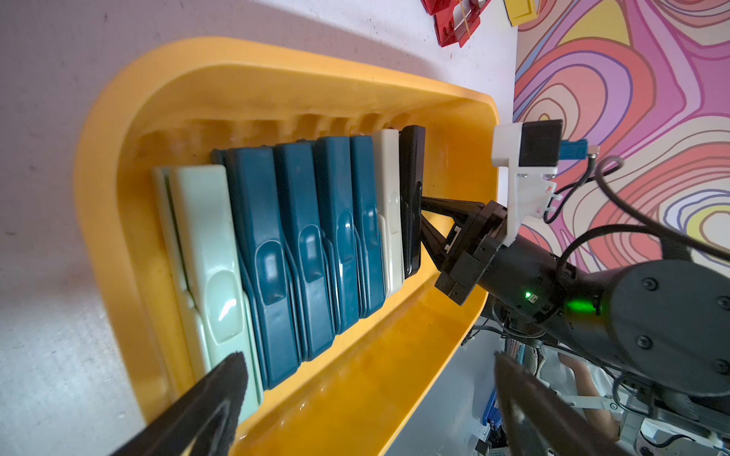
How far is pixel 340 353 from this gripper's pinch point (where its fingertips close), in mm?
164

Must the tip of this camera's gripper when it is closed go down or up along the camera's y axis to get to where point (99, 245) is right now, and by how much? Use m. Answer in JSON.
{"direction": "up", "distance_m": 0.045}

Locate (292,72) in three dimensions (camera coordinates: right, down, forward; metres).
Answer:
(-0.029, -0.058, 0.103)

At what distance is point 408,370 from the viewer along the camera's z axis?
0.808ft

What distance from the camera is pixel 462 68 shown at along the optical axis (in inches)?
14.39

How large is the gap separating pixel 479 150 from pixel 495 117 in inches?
1.60

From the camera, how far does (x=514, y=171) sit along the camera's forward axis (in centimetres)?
20.3

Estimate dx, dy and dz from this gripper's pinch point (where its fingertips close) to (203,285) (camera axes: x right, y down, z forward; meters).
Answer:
(-0.076, -0.023, 0.024)

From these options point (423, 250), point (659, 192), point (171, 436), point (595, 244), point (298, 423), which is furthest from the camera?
point (595, 244)

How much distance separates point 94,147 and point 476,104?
274mm

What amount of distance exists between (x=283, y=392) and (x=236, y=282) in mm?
119

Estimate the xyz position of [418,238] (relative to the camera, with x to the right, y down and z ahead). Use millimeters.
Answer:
(51, 13, 251)

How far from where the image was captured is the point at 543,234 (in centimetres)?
64.8

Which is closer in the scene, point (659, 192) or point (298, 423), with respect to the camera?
point (298, 423)

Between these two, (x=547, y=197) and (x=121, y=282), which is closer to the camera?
(x=121, y=282)

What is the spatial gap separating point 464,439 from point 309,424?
1.843ft

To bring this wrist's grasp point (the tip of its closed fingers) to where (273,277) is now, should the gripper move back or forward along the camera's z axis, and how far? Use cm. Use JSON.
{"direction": "forward", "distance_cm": 5.2}

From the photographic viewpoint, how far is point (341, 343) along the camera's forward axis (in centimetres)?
24.3

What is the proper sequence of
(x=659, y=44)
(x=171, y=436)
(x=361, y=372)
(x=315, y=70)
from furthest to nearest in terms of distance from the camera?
(x=659, y=44) > (x=361, y=372) > (x=315, y=70) > (x=171, y=436)

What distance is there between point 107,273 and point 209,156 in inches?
3.49

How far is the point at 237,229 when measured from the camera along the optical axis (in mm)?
136

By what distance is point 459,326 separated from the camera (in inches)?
11.83

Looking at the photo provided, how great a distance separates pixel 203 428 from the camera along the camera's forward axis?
2.92 inches

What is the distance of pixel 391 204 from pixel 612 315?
0.491 ft

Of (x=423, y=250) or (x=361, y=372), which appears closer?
(x=361, y=372)

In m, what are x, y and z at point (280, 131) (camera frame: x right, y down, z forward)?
(-0.057, -0.058, 0.171)

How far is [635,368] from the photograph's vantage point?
0.432ft
